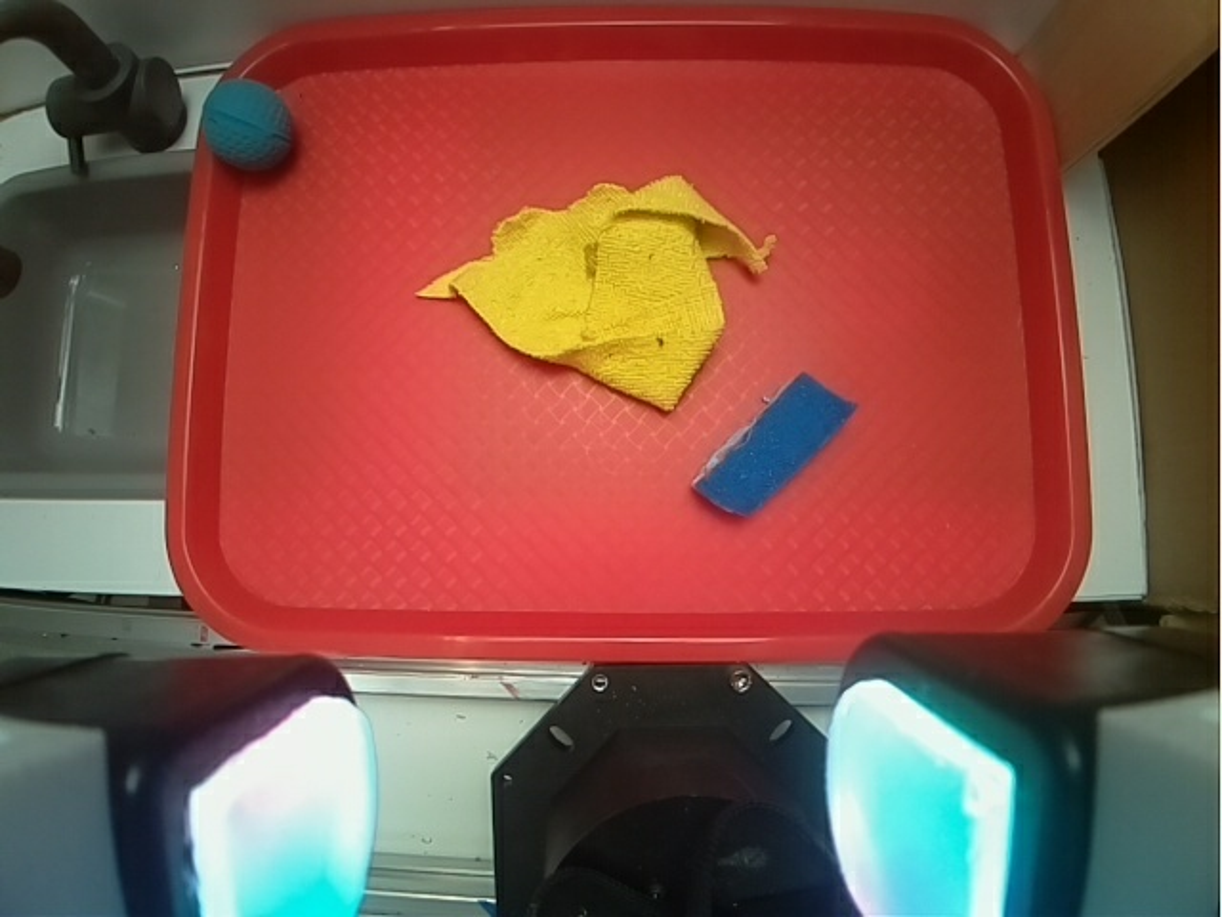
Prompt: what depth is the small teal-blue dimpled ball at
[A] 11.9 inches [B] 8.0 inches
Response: A

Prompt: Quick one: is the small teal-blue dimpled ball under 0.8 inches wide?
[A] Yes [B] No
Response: B

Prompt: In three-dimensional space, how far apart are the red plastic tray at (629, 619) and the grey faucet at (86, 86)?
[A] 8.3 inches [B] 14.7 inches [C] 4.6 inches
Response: B

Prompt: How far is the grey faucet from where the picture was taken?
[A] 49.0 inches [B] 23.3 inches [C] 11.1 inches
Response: C

